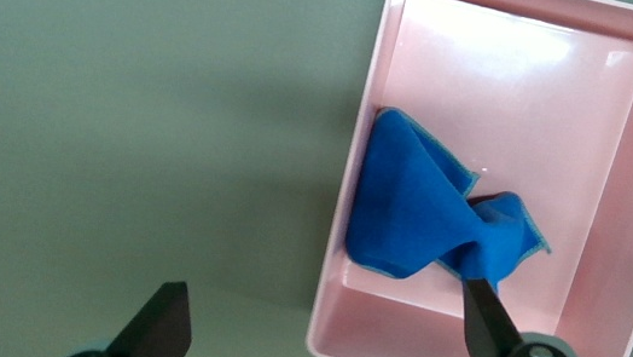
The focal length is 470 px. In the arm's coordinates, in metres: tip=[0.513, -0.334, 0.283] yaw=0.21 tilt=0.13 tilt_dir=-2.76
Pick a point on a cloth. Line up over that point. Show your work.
Cloth: pixel (413, 219)
Going straight down, the gripper lands at: (379, 144)
Offset right in the image ≈ 0.031 m
Offset up in the image ≈ -0.054 m
Image right, in the arm's axes = (cos(yaw), sin(yaw)) = (cos(0.21), sin(0.21)) = (0.978, 0.208)
Image up, in the arm's axes = (-sin(yaw), cos(yaw)) = (-0.208, 0.978)
Move = offset right * image right + offset up * image up = 0.031 * (0.978, 0.208) + (-0.054) * (-0.208, 0.978) = (0.042, -0.046) m
Goal = tip + move = (0.513, -0.334) + (0.042, -0.046) = (0.555, -0.380) m
Distance to move = sqrt(0.042^2 + (-0.046)^2) = 0.062 m
Lined up before moving (within 0.02 m)? 0.062 >= 0.02, so no
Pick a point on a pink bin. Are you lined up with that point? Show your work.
Pink bin: pixel (580, 101)
Going straight down, the gripper lands at: (379, 144)
Offset right in the image ≈ 0.181 m
Offset up in the image ≈ 0.035 m
Image right, in the arm's axes = (cos(yaw), sin(yaw)) = (cos(0.21), sin(0.21)) = (0.978, 0.208)
Image up, in the arm's axes = (-sin(yaw), cos(yaw)) = (-0.208, 0.978)
Move = offset right * image right + offset up * image up = 0.181 * (0.978, 0.208) + 0.035 * (-0.208, 0.978) = (0.170, 0.072) m
Goal = tip + move = (0.513, -0.334) + (0.170, 0.072) = (0.683, -0.262) m
Distance to move = sqrt(0.170^2 + 0.072^2) = 0.185 m
Lined up (within 0.02 m)? 0.185 >= 0.02, so no
